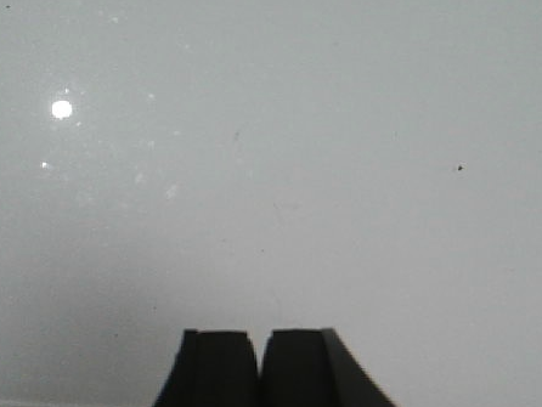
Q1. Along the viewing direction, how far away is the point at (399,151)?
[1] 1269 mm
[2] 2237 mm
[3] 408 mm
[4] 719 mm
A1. 3

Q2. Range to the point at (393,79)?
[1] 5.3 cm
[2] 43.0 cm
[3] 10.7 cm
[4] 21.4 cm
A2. 2

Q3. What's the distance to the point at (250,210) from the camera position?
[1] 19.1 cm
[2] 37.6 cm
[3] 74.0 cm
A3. 2

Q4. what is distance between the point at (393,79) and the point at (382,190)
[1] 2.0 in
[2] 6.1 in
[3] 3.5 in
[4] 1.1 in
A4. 3

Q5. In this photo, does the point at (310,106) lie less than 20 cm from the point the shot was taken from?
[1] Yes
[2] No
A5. 2

